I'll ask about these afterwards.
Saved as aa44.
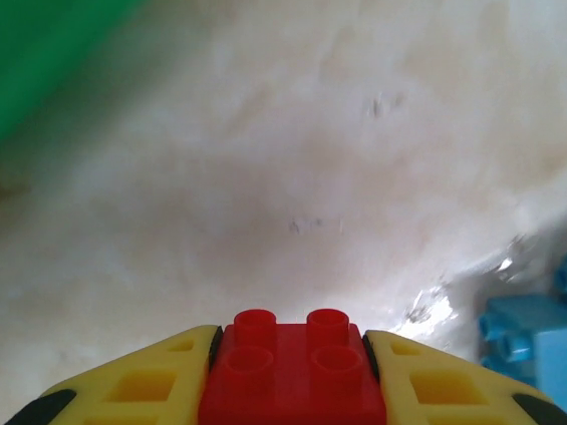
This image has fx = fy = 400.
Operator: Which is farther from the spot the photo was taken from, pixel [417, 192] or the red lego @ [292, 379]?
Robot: Pixel [417, 192]
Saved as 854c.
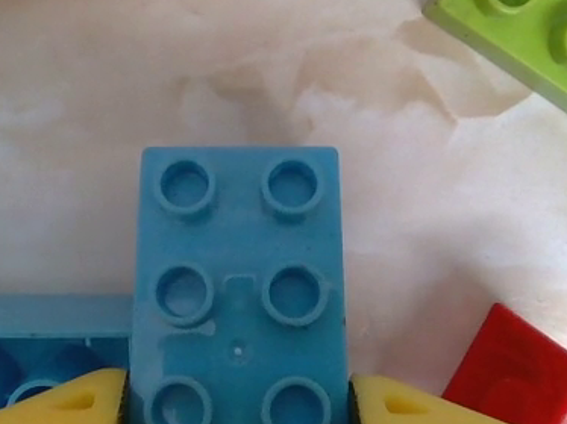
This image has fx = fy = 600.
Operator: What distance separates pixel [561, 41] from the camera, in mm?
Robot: 100 mm
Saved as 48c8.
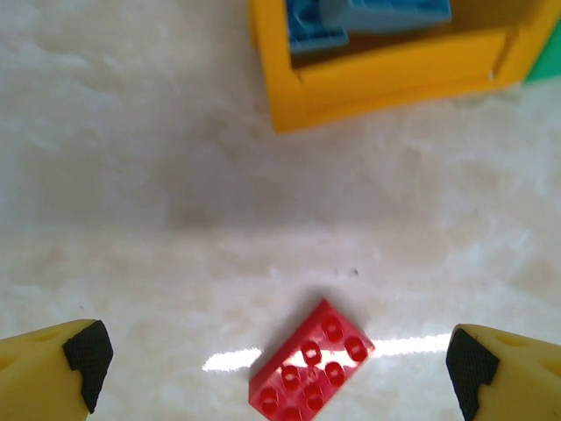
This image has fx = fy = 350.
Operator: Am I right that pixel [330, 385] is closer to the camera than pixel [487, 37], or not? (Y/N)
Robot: N
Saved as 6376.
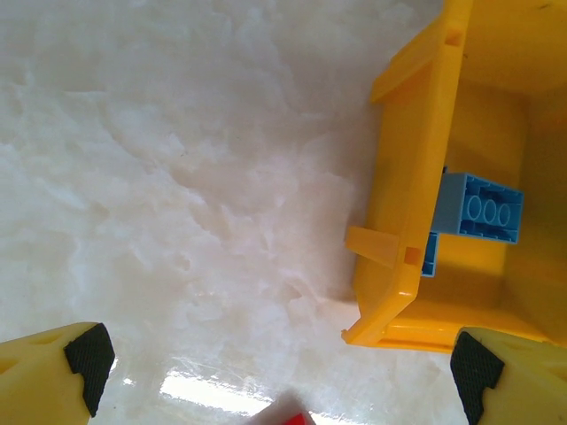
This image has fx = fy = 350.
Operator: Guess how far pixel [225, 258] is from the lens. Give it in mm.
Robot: 208 mm
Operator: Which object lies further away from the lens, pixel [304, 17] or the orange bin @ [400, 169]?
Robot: Pixel [304, 17]
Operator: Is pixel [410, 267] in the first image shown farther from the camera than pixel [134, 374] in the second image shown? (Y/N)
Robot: Y
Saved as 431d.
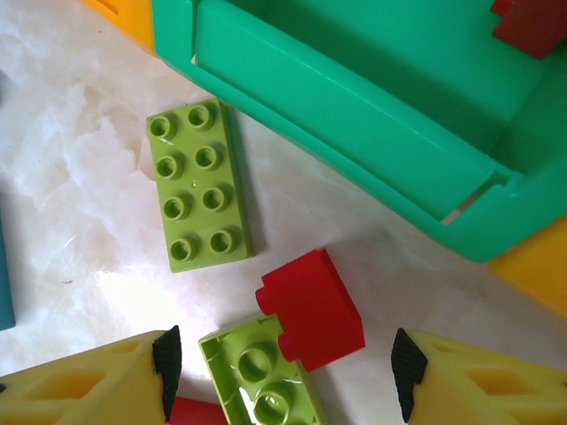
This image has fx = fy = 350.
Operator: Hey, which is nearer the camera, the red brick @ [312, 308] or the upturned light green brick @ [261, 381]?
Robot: The red brick
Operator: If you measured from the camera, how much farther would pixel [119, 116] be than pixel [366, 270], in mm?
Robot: 22 mm
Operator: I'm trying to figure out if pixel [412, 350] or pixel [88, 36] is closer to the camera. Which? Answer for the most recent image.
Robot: Pixel [412, 350]
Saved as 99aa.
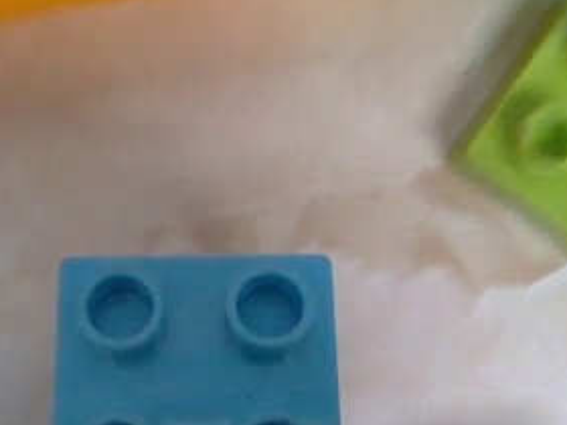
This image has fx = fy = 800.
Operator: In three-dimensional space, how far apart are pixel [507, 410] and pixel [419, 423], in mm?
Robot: 14 mm
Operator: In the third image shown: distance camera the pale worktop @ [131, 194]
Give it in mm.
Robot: 184 mm
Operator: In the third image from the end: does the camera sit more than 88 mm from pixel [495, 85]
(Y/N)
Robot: Y
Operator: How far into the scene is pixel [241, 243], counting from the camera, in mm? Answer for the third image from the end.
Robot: 209 mm
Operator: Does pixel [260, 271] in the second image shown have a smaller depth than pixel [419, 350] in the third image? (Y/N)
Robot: Y
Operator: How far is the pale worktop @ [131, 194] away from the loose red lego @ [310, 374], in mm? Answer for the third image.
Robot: 132 mm
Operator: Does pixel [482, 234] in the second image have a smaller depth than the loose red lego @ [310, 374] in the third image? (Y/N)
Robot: Y
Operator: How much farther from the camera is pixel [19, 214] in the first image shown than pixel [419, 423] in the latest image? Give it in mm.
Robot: 23 mm
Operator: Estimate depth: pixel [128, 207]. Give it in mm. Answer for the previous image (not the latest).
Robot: 149 mm
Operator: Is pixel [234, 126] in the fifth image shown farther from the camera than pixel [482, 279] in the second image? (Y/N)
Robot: Y
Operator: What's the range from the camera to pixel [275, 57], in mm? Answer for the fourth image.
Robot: 208 mm
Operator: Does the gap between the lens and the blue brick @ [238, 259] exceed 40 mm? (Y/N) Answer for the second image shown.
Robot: Y
